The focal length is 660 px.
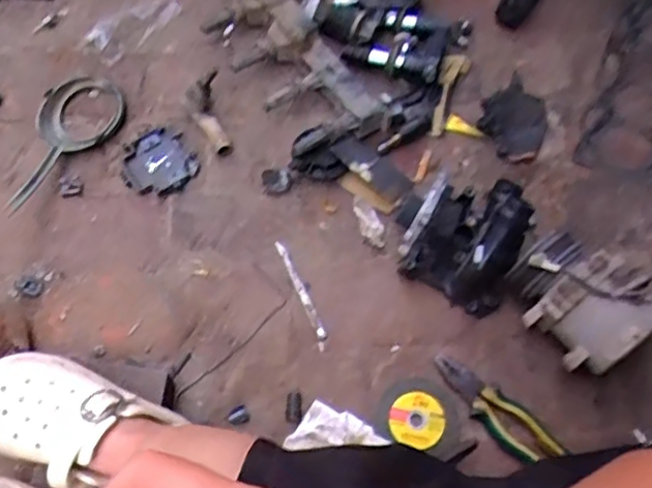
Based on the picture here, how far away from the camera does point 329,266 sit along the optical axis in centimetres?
86.4

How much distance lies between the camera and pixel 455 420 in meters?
0.795

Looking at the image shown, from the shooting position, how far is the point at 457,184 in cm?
90.9

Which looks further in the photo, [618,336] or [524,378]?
[524,378]

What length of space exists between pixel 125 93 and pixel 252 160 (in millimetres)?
207

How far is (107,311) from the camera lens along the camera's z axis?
2.702 feet

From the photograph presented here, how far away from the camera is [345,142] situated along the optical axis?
86.0cm

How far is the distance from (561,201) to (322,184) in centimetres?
32.0

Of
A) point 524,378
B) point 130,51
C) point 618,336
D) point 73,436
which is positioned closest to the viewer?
point 73,436

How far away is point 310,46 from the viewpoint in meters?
0.898

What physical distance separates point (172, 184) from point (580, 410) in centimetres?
59.3

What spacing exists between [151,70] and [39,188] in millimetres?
223

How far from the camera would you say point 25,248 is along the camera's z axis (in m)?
0.840

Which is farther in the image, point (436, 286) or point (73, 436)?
point (436, 286)

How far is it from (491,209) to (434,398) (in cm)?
24.6

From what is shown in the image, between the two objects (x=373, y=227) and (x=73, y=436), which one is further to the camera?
(x=373, y=227)

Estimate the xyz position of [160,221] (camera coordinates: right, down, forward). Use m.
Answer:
(-0.213, -0.029, 0.851)

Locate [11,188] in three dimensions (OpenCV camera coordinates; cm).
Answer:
(-41.1, -7.2, 86.2)

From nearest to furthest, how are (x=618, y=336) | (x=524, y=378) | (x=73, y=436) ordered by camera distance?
(x=73, y=436), (x=618, y=336), (x=524, y=378)

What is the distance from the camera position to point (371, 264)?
2.809 ft

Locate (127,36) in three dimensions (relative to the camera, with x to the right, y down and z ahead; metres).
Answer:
(-0.281, -0.294, 0.934)

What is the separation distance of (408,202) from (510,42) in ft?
0.929

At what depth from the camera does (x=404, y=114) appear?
0.938 m
